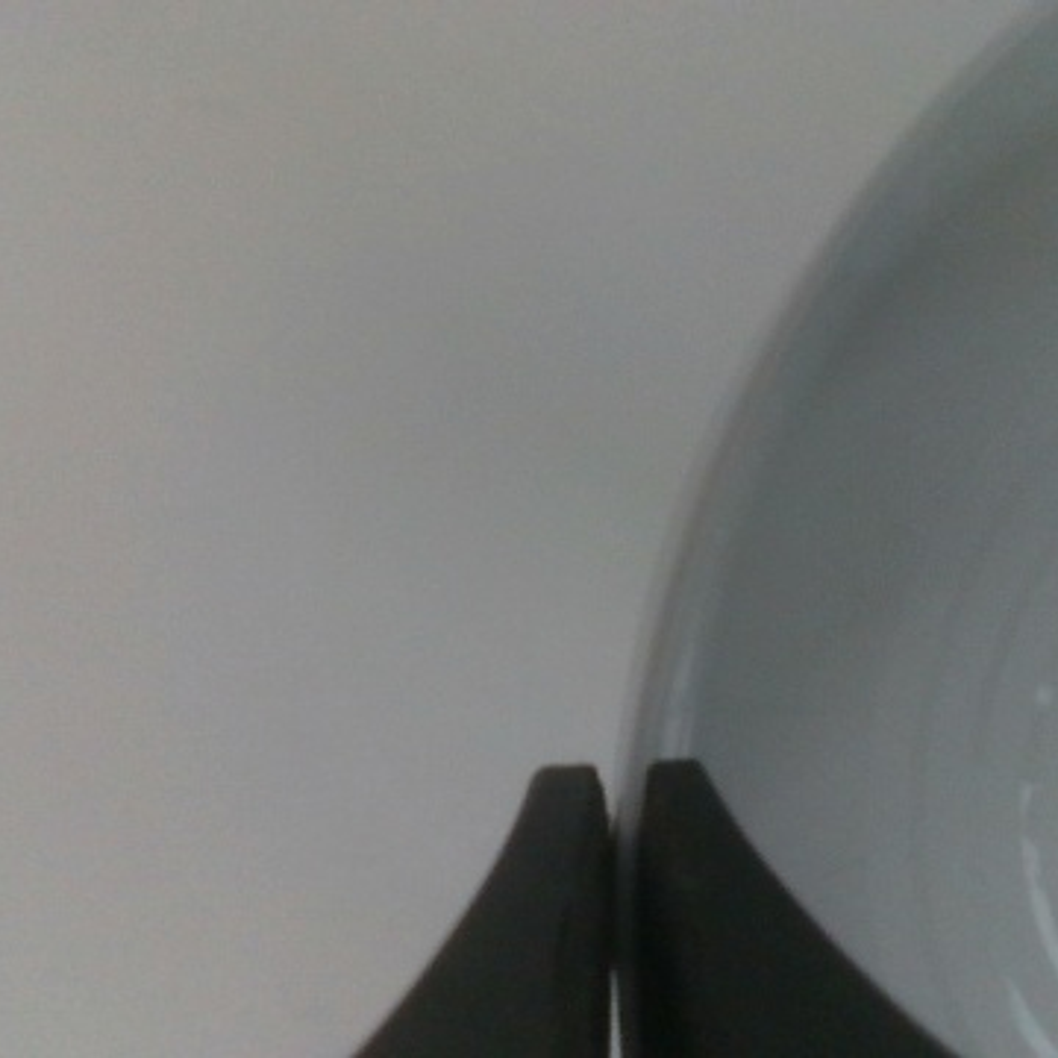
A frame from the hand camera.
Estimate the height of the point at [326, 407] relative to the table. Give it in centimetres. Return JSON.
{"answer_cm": 0.0}
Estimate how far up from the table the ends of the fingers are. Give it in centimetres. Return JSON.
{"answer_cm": 13.1}
